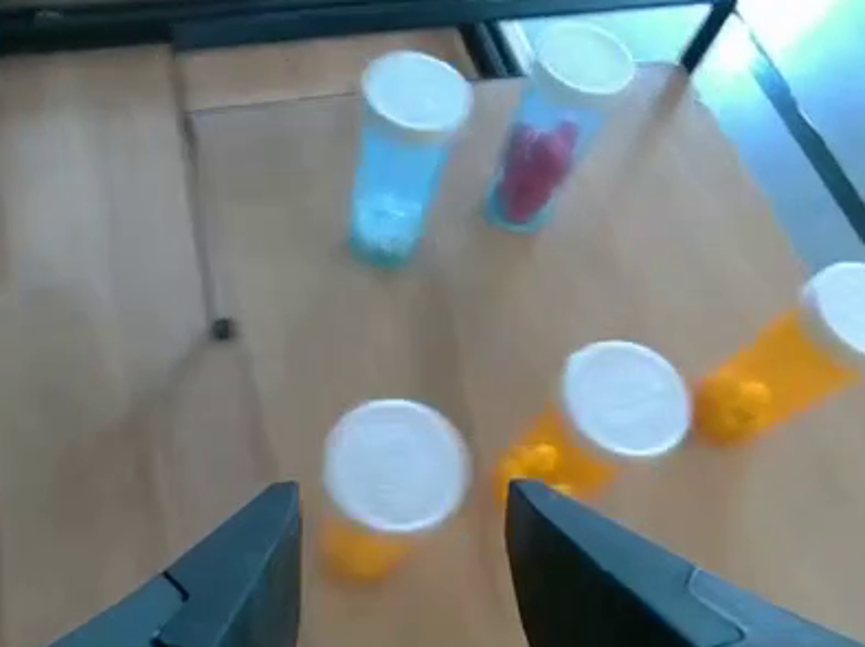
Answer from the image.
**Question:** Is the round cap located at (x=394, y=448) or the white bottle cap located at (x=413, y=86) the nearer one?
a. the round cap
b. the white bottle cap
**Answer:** a

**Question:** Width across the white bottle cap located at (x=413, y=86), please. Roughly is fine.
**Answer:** 1 inch

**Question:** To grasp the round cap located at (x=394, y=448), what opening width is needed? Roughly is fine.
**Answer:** 1 inch

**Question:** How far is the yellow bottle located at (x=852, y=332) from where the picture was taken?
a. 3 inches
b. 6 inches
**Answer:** b

